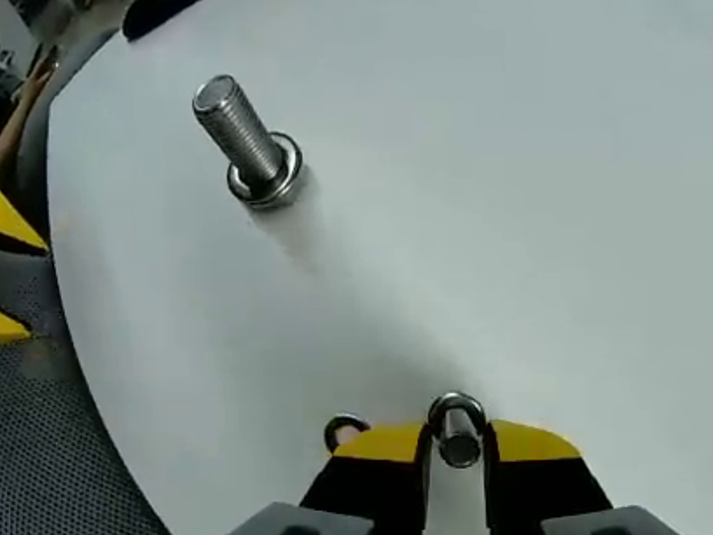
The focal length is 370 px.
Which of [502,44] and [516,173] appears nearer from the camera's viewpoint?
[516,173]

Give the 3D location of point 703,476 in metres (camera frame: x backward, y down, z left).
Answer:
(-0.091, 0.102, -0.151)

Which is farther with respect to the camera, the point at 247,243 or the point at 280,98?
the point at 280,98

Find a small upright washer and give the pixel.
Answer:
(456, 427)

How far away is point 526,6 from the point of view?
0.186m

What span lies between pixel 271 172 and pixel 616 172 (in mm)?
162

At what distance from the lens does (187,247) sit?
0.178 m

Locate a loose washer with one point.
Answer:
[343, 430]

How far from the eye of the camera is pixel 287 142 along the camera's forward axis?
161mm

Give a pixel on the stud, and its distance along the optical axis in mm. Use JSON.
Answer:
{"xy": [247, 140], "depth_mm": 133}

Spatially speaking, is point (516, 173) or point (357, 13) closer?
point (516, 173)

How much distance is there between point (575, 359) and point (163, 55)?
1.183ft

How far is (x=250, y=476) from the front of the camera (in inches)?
5.49

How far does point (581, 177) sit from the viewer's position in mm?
145

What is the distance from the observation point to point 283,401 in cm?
14.6

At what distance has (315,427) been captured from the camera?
0.140m

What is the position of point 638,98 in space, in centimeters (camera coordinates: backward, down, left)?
(-15.1, -10.1, -15.7)

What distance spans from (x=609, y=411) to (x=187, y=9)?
0.443 meters

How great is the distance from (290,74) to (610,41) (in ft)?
0.687

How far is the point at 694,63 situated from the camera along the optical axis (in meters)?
0.150
